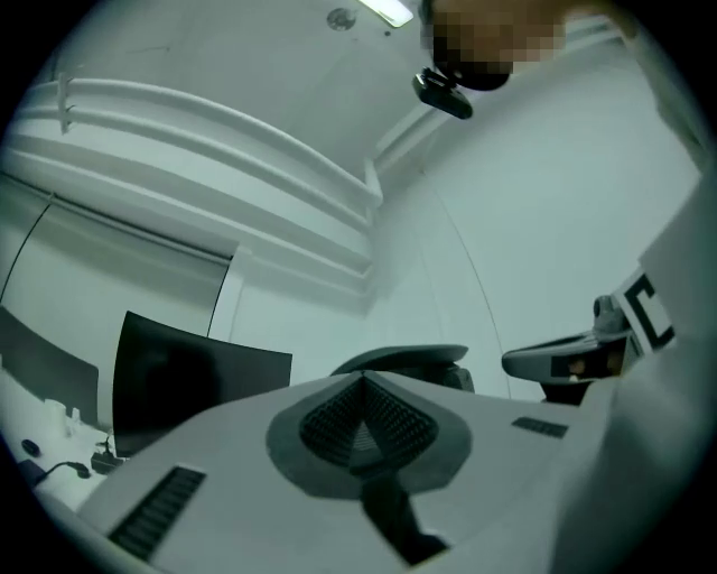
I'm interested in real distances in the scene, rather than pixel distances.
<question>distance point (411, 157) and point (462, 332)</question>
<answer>~1.73 metres</answer>
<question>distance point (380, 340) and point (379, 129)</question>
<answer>~1.92 metres</answer>
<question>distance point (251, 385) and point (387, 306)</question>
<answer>~1.03 metres</answer>
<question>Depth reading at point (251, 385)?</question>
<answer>The camera is 0.51 metres from point (251, 385).</answer>
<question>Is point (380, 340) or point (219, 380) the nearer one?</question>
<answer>I'd say point (219, 380).</answer>
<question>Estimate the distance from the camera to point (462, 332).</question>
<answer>It's 0.83 metres away.</answer>
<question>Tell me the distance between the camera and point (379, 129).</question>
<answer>Maybe 1.28 metres.</answer>
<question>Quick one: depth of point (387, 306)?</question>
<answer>It's about 1.31 metres away.</answer>
